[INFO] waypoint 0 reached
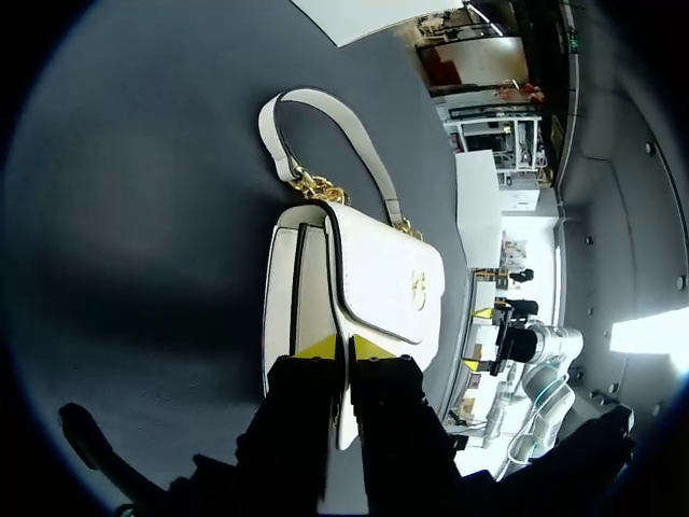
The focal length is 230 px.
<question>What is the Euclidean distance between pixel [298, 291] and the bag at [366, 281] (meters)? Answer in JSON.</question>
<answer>{"result_m": 0.037}</answer>
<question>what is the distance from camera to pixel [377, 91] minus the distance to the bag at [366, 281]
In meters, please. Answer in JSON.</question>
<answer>{"result_m": 0.123}</answer>
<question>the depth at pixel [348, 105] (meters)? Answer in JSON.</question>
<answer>{"result_m": 0.195}</answer>
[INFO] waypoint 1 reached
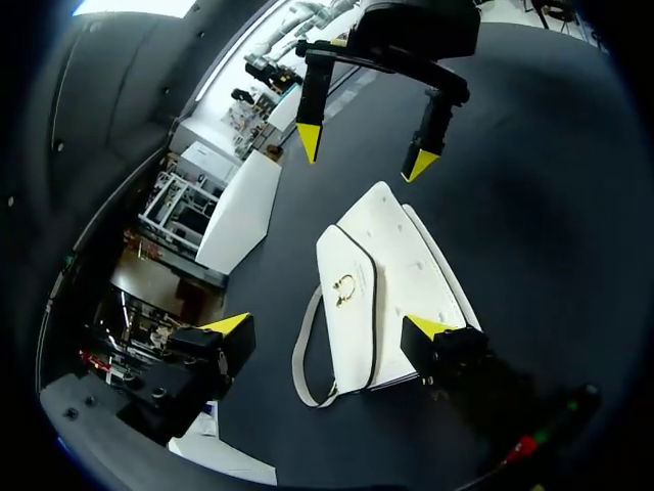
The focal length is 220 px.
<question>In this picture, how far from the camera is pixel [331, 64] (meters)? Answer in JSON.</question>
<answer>{"result_m": 0.124}</answer>
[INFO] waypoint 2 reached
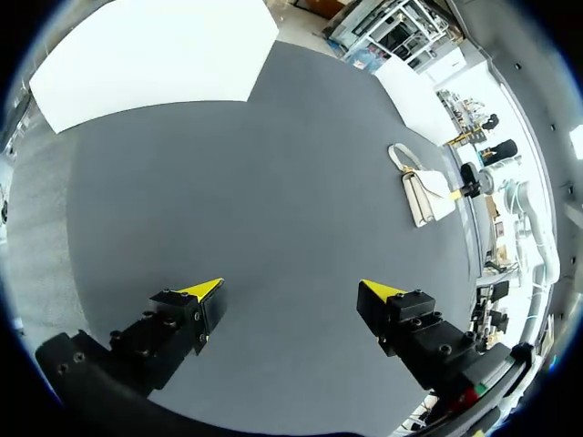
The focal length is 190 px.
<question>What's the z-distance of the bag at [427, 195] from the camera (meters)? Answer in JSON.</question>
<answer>{"result_m": 0.387}</answer>
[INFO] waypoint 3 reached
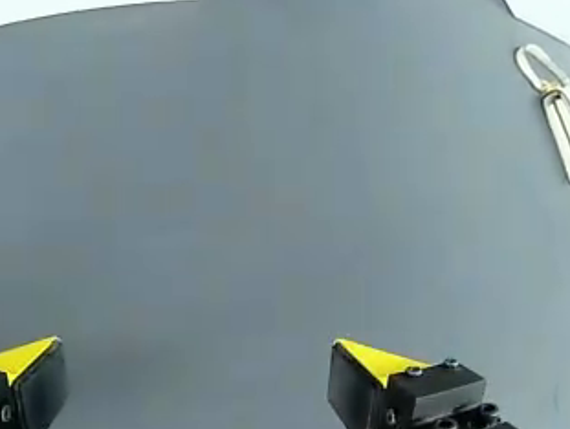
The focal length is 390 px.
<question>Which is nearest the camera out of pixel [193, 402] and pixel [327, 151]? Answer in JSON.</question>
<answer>{"result": "pixel [193, 402]"}</answer>
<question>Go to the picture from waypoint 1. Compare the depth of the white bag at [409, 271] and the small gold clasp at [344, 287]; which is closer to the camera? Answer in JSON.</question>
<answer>{"result": "white bag"}</answer>
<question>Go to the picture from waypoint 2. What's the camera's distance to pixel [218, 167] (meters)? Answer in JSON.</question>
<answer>{"result_m": 0.237}</answer>
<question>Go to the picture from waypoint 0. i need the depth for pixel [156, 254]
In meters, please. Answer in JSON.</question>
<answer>{"result_m": 0.082}</answer>
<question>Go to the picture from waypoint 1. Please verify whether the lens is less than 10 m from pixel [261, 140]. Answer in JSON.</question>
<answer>{"result": true}</answer>
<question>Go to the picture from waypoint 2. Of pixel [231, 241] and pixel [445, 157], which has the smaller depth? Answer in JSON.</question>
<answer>{"result": "pixel [231, 241]"}</answer>
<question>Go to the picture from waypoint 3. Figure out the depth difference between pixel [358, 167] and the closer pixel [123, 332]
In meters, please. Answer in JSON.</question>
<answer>{"result_m": 0.094}</answer>
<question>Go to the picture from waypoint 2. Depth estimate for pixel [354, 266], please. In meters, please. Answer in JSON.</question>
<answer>{"result_m": 0.295}</answer>
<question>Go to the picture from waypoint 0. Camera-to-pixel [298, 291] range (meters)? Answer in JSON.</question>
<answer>{"result_m": 0.122}</answer>
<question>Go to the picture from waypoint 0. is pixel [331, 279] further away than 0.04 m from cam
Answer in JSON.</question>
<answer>{"result": true}</answer>
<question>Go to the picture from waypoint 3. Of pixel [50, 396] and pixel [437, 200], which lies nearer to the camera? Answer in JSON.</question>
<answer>{"result": "pixel [50, 396]"}</answer>
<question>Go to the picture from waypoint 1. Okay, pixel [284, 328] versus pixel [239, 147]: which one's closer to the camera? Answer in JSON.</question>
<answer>{"result": "pixel [284, 328]"}</answer>
